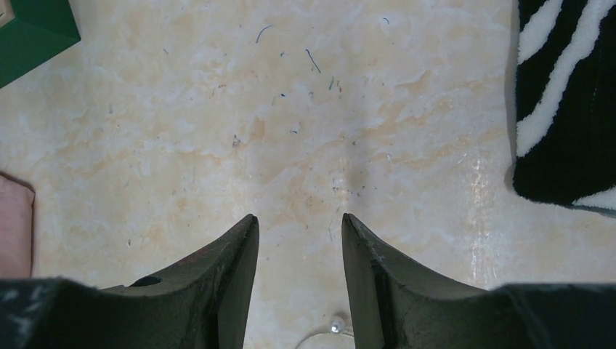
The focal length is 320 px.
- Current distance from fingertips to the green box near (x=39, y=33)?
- 14 inches
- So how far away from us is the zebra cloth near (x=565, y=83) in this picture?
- 8 inches
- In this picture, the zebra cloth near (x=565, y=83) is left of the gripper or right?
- right
